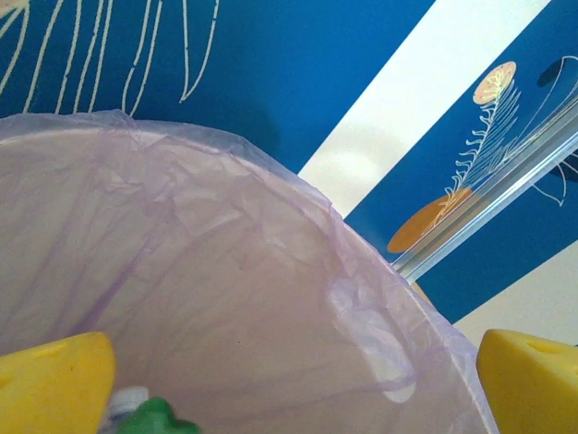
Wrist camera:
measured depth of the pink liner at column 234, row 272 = 10.8 inches
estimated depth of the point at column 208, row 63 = 8.4 inches
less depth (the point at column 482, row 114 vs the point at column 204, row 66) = the point at column 204, row 66
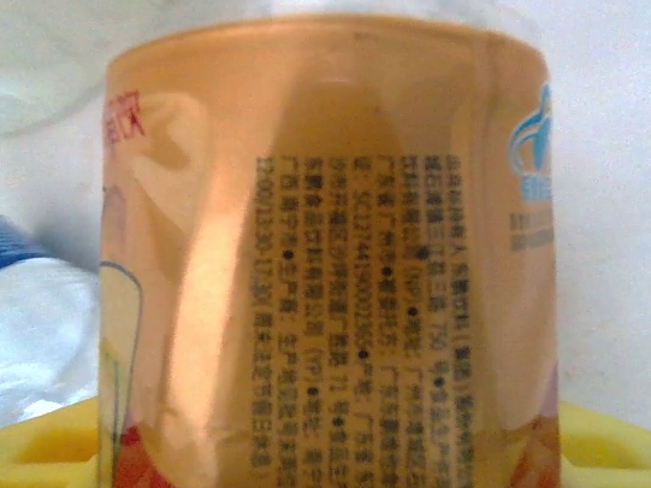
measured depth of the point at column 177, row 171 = 2.3 inches
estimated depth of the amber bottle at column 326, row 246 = 2.2 inches
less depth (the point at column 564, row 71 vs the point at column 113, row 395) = the point at column 113, row 395
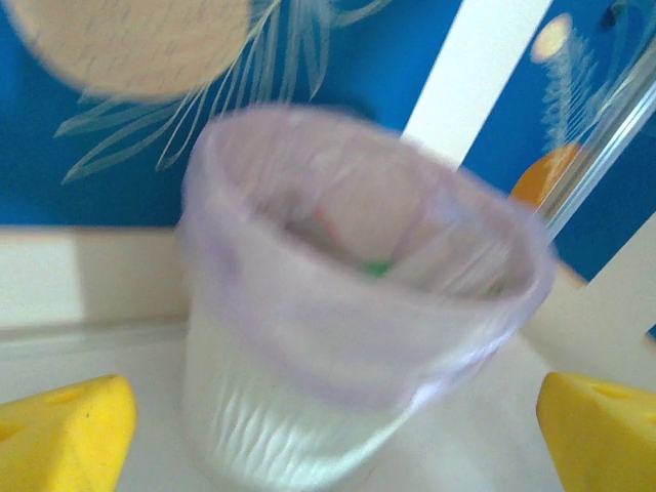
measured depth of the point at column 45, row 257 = 15.9 inches
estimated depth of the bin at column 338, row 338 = 8.2 inches
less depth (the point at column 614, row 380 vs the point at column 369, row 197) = the point at column 369, row 197
